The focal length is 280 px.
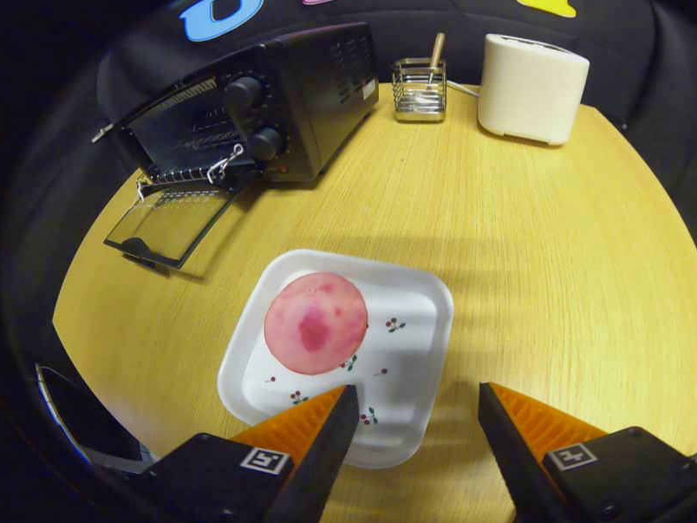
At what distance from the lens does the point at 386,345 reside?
18.7 centimetres

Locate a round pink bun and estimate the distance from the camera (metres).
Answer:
[315,323], 0.211 metres

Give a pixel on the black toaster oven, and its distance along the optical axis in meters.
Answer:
[292, 99], 0.210 meters

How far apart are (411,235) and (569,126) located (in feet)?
0.94

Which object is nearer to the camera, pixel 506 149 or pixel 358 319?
pixel 358 319

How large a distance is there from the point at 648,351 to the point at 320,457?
0.810ft

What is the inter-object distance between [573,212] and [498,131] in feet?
0.57

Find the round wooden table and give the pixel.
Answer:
(552, 281)

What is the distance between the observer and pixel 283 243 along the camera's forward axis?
272 mm

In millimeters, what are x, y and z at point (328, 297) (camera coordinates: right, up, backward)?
(-16, -32, -221)

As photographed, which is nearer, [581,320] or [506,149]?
[581,320]

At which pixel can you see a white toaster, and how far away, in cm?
(532,89), 21.9 cm

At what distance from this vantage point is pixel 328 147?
30.1 cm

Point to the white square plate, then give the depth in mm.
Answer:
(405, 359), 178 mm

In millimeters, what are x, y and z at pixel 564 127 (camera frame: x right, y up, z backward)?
(259, 209, -247)

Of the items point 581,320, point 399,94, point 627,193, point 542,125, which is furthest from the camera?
point 399,94

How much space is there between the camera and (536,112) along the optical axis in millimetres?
245

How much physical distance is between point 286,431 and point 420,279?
0.488ft

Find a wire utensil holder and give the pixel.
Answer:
(419, 90)

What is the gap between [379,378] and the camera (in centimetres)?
17.4

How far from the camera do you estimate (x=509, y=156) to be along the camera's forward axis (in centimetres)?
28.2

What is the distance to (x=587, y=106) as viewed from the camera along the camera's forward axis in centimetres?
36.6

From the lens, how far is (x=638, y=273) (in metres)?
0.15
